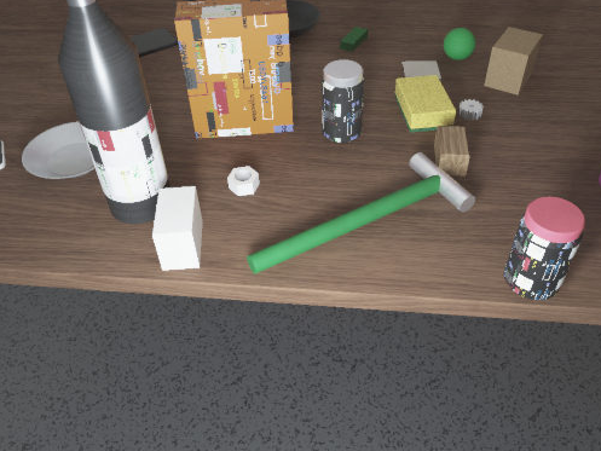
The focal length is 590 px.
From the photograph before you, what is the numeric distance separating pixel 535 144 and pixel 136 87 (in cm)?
59.3

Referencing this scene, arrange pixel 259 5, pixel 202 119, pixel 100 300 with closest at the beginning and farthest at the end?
pixel 259 5 → pixel 202 119 → pixel 100 300

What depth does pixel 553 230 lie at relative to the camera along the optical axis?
0.616 metres

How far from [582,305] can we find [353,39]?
2.161 ft

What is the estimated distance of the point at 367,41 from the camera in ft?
3.740

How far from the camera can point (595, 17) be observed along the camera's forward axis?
1183 mm

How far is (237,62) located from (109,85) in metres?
0.241

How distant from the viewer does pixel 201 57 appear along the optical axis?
2.735ft

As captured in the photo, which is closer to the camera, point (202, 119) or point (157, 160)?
point (157, 160)

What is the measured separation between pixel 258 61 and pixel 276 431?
2.607 feet

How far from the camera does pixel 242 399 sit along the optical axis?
1318 mm

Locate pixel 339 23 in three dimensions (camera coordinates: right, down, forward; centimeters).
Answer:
(7.9, -41.4, 119.7)

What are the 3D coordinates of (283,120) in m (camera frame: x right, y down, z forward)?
(-0.027, -0.166, 0.923)

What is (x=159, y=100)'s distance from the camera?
101.4 centimetres

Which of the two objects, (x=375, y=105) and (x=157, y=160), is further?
(x=375, y=105)

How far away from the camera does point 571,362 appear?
1.361 m

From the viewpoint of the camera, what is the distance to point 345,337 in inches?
56.04
